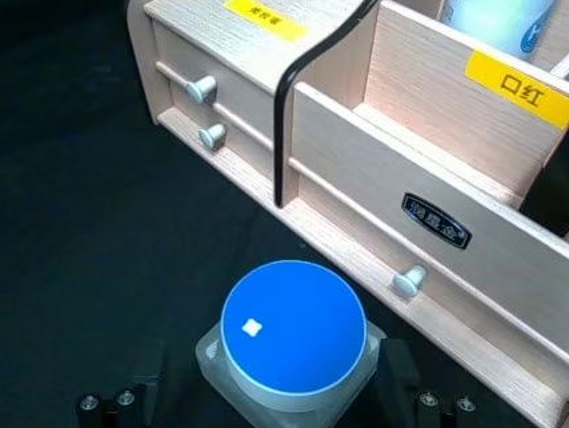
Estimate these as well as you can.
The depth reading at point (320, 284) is 206 mm.
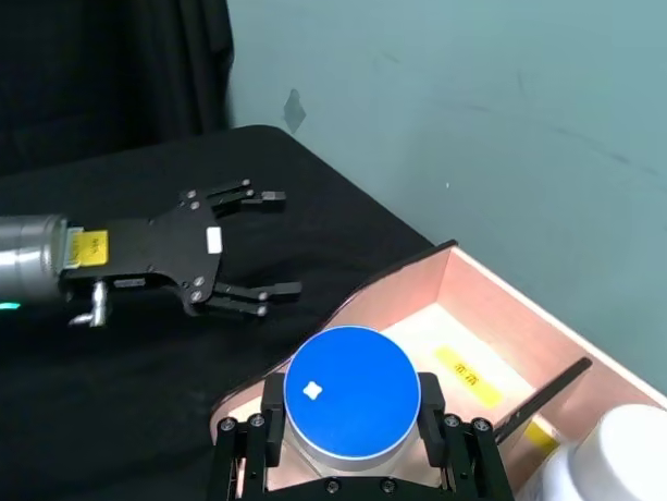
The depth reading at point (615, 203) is 340 mm.
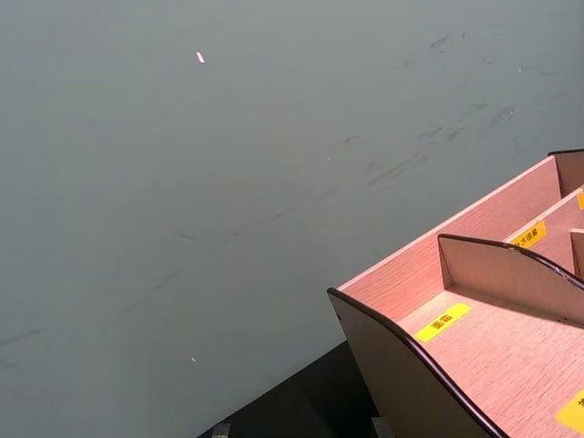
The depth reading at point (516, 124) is 483 mm.
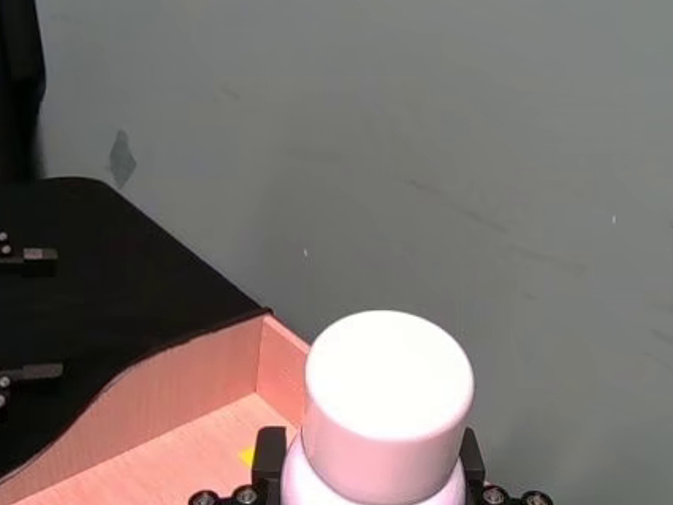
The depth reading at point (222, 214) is 627 mm.
